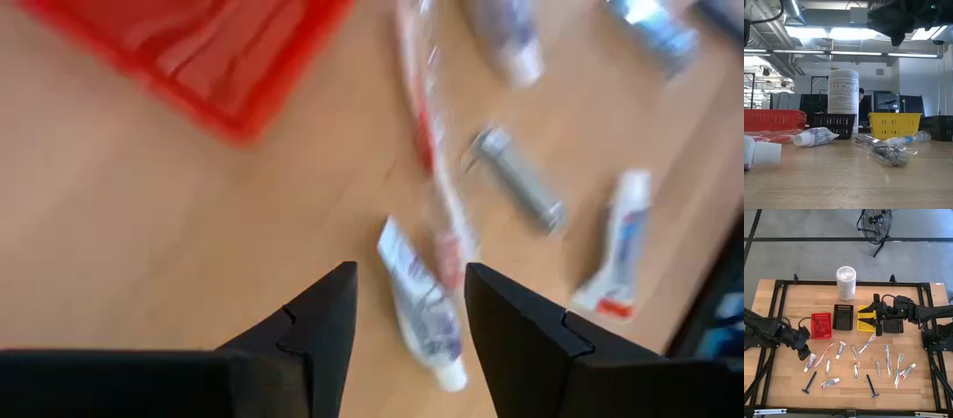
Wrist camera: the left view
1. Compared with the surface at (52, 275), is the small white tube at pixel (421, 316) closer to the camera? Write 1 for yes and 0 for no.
0
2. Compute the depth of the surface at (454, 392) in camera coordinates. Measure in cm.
It's 22.6 centimeters away.
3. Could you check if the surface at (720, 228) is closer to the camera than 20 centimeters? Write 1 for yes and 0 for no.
0
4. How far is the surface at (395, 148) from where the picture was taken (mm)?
202 millimeters.
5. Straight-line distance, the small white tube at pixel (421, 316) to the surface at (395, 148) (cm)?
~9.0 centimeters
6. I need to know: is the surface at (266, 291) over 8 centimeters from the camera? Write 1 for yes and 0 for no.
1
